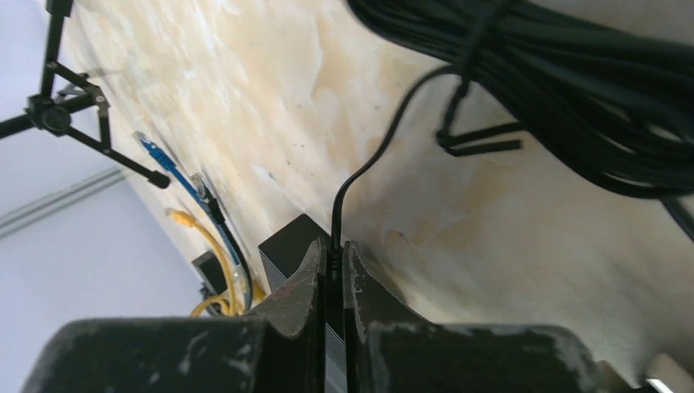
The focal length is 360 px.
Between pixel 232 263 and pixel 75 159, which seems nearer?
pixel 232 263

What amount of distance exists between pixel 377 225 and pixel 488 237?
4.5cm

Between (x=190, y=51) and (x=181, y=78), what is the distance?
34mm

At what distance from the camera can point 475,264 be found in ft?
0.336

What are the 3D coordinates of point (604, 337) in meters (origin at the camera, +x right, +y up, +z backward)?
(0.061, -0.033, -0.083)

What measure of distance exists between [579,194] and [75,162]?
93.6 centimetres

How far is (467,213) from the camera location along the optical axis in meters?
0.094

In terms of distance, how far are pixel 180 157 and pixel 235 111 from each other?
0.526 ft

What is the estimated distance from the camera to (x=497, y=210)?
0.284 feet

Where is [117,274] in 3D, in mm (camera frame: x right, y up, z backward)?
(-533, -176, -812)

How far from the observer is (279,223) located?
208 mm

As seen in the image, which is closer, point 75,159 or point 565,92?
point 565,92

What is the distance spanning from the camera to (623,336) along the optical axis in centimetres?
7.9

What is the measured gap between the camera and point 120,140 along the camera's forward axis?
520 millimetres

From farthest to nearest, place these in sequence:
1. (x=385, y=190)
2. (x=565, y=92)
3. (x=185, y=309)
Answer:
(x=185, y=309), (x=385, y=190), (x=565, y=92)

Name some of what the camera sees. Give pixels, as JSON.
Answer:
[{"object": "thin black cable", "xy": [385, 147]}]

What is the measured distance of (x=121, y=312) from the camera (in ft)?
2.594

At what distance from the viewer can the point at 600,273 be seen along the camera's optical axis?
2.94 inches
